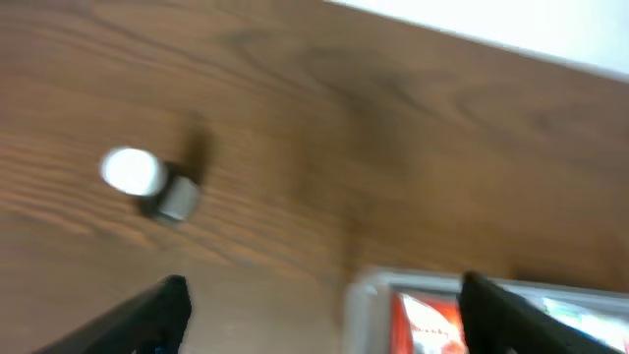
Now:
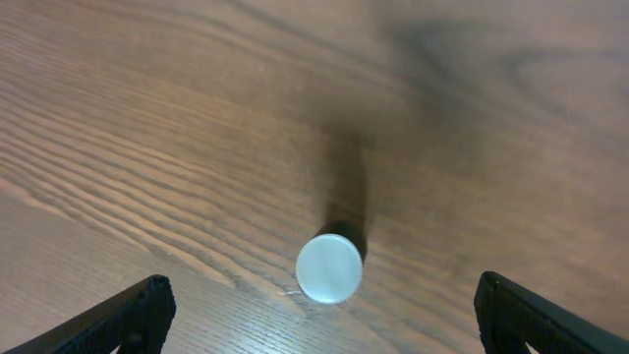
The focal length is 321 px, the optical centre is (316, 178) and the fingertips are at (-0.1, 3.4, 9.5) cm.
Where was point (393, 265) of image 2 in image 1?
[222, 201]
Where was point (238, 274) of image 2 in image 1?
[98, 224]
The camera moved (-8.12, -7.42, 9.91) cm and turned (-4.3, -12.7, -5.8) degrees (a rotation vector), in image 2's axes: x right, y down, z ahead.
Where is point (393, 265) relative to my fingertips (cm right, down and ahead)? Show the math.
Same point in image 1: (222, 201)
Lens distortion: small
Without the rotation = (222, 201) rotated by (4.3, 12.7, 5.8) degrees = (295, 171)
Shift in x = 295 - 393 = -98 px
Pixels from centre = 295 - 316 = -21 px
Depth = (focal length * move right - pixels from centre * move ahead) / shift = (321 * (-8.12) - (-21) * 9.91) / (-98) = (-2606.52 - (-208.11)) / (-98) = -2398.41 / (-98) = 24.5 cm
Right of the camera ~ 5.9 cm
Down from the camera ~ 6.8 cm
From the fingertips = (right, down, depth) - fingertips = (5.9, 6.8, 24.5) - (-0.1, 3.4, 9.5) = (6.0, 3.4, 15.0) cm
If I closed now, would that point be between the fingertips? no
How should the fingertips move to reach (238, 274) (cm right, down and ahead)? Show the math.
Same point in image 1: (98, 224)
Lens distortion: small
Without the rotation = (98, 224) rotated by (4.3, 12.7, 5.8) degrees = (189, 180)
Shift in y = 180 - 274 = -94 px
Pixels from centre = 180 - 178 = 2 px
Depth = (focal length * move down - pixels from centre * move ahead) / shift = (321 * (-7.42) - 2 * 9.91) / (-94) = (-2381.82 - 19.82) / (-94) = -2401.64 / (-94) = 25.5 cm
Right of the camera = (x - centre x) * depth / focal length = (238 - 316) * 25.5 / 321 = -6.2 cm
Down from the camera = (y - centre y) * depth / focal length = (274 - 178) * 25.5 / 321 = 7.6 cm
From the fingertips = (right, down, depth) - fingertips = (-6.2, 7.6, 25.5) - (-0.1, 3.4, 9.5) = (-6.1, 4.2, 16.0) cm
If I closed now, would that point be between the fingertips? no
